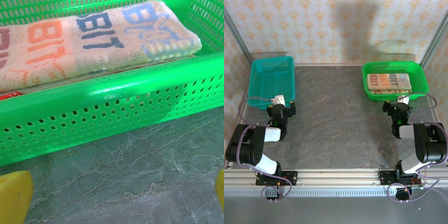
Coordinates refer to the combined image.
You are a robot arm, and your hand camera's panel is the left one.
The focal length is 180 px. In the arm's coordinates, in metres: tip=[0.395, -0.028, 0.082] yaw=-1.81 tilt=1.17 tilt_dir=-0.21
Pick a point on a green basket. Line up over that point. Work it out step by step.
Green basket: at (112, 116)
Where the gripper would land: (129, 209)
Offset right in the image ≈ -0.011 m
Offset up in the image ≈ 0.053 m
Image right, in the arm's axes = (cos(yaw), sin(yaw)) = (cos(-1.81), sin(-1.81)) = (-0.237, -0.972)
Image up, in the arm's axes = (-sin(yaw), cos(yaw)) = (0.972, -0.237)
Move = offset right * image right + offset up * image up = -0.011 * (-0.237, -0.972) + 0.053 * (0.972, -0.237) = (0.054, -0.002) m
New position = tip + move = (0.395, -0.028) + (0.054, -0.002) = (0.449, -0.030) m
Length of the move = sqrt(0.054^2 + (-0.002)^2) = 0.054 m
Lined up before moving (within 0.02 m)? 0.054 >= 0.02, so no
